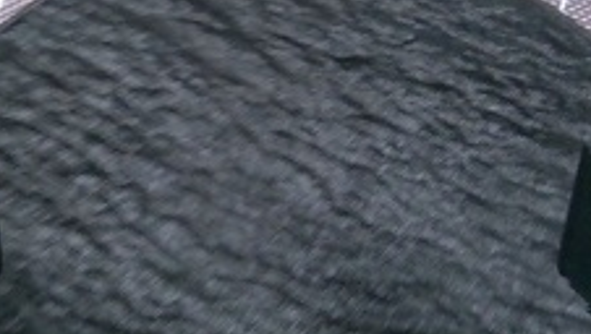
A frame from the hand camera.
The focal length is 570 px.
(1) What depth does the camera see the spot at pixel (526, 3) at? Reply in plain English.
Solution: It's roughly 14.7 centimeters from the lens.
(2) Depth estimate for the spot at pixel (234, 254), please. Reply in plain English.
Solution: I'd say 13.5 centimeters.
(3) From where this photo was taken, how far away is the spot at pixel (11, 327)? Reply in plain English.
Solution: I'd say 12.2 centimeters.
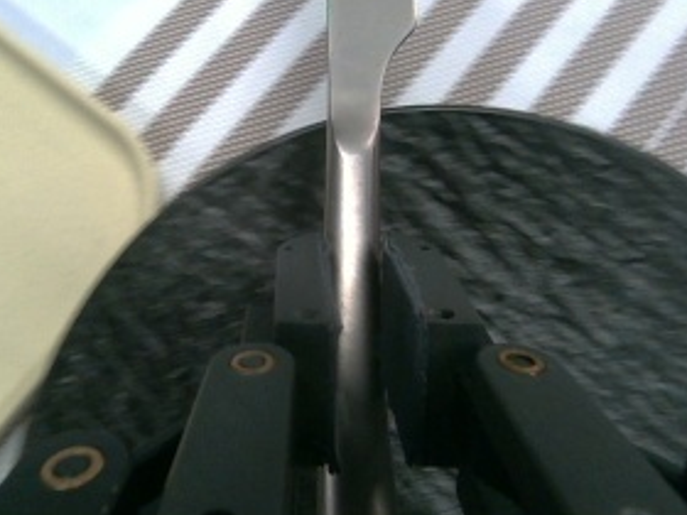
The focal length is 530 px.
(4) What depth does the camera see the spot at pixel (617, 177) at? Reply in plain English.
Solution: It's roughly 13.9 centimeters from the lens.
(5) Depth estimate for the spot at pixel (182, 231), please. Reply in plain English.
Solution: I'd say 13.7 centimeters.
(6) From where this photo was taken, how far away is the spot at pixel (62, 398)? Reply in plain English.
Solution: I'd say 12.8 centimeters.
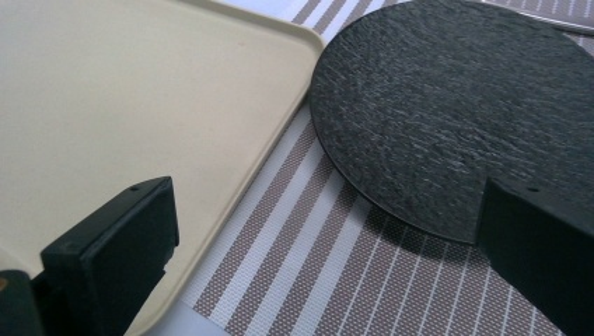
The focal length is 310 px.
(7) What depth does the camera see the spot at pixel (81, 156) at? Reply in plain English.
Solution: It's roughly 22.7 centimeters from the lens.
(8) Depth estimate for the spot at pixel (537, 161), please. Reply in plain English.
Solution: I'd say 19.7 centimeters.
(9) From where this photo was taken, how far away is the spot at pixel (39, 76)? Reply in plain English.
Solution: I'd say 26.7 centimeters.
